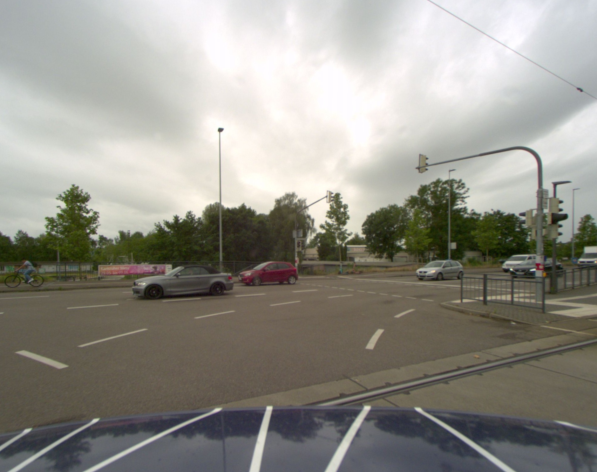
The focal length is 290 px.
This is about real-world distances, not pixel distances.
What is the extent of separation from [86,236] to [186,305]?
14.5m

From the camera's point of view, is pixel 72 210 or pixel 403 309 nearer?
pixel 403 309

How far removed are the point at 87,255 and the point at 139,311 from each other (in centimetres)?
1385

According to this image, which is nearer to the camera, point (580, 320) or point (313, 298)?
point (580, 320)

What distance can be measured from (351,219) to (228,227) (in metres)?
33.7

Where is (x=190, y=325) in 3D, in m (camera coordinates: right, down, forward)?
(-2.76, 2.27, 6.91)

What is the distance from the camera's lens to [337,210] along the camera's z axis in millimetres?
30757

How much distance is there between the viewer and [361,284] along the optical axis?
761 inches

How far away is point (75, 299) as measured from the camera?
11624 millimetres

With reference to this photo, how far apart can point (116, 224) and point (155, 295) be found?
13804 mm

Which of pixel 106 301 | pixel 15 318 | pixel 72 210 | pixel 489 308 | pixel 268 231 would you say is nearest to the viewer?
pixel 15 318

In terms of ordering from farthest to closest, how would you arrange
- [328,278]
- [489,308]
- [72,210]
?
[328,278] > [72,210] > [489,308]

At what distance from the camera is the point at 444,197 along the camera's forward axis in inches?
2274

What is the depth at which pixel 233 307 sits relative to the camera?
9924mm

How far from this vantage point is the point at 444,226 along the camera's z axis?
2286 inches

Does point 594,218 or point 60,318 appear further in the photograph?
point 594,218

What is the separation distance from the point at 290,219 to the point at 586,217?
165ft

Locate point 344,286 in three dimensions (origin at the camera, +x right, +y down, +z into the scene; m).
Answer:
(2.76, 3.15, 18.04)

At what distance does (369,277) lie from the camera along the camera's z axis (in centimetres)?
2679

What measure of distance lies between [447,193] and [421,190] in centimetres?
567

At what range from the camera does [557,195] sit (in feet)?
43.1

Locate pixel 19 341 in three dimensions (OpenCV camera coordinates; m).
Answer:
(-5.83, 2.18, 5.30)

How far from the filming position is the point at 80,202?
19.2m
